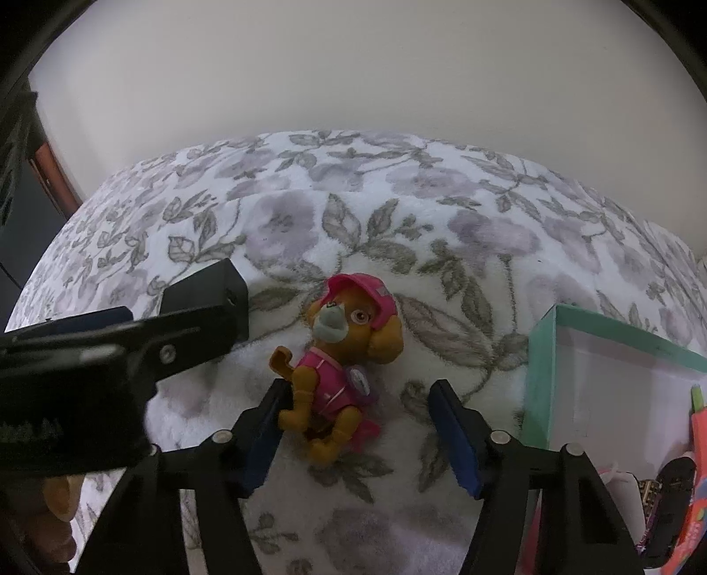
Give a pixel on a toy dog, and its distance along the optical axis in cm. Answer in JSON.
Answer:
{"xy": [340, 354], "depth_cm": 10.9}

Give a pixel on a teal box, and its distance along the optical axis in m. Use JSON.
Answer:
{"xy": [541, 354], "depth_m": 0.106}

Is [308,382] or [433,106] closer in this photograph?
[308,382]

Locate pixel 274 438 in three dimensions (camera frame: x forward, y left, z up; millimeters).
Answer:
(89, 31, -46)

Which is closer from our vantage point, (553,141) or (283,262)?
(283,262)

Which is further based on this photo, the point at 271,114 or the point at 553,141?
the point at 271,114

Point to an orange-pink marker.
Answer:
(698, 424)

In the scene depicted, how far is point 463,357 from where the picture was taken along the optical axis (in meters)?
0.13

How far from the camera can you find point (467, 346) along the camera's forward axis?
0.433 ft

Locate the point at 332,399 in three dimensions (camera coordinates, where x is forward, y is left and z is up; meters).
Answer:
(0.101, 0.010, -0.034)

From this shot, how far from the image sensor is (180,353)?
0.239 ft

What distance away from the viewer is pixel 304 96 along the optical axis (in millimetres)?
271

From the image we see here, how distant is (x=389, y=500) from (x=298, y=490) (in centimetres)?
4.0

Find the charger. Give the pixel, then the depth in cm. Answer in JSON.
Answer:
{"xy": [207, 287], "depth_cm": 13.0}

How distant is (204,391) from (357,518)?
0.336 ft

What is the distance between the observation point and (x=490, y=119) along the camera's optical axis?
22.8cm

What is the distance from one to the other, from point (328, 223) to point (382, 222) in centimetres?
3.8

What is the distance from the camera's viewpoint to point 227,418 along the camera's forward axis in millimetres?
121

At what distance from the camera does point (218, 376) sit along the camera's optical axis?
13.3 centimetres

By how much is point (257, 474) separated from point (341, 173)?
23.7 cm

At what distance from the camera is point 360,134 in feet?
0.90
